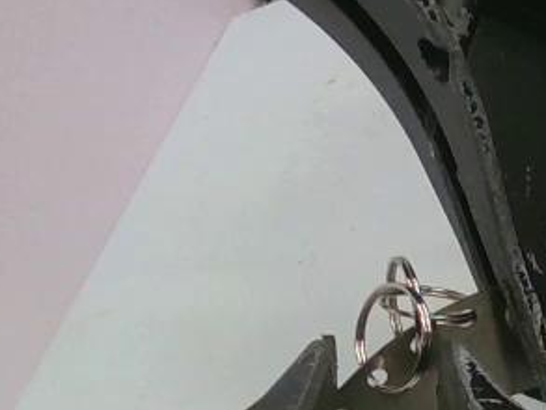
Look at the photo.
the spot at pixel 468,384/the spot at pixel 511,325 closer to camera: the spot at pixel 468,384
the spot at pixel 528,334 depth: 6.1 inches
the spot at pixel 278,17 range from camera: 33.2 inches
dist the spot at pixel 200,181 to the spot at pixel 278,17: 9.2 inches
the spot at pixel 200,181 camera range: 28.6 inches
